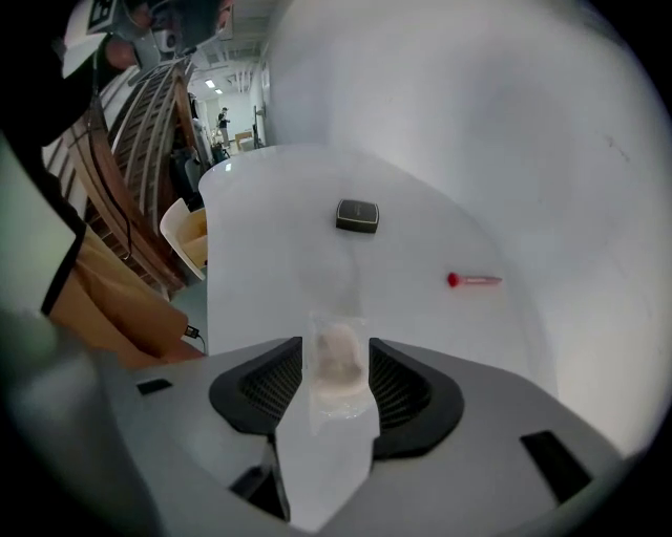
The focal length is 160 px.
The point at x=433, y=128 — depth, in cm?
~30.7 cm
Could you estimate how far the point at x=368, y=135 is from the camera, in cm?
~52.1 cm
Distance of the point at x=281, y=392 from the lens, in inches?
~2.8 in
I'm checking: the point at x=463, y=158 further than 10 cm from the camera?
yes
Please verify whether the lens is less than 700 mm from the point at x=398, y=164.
yes
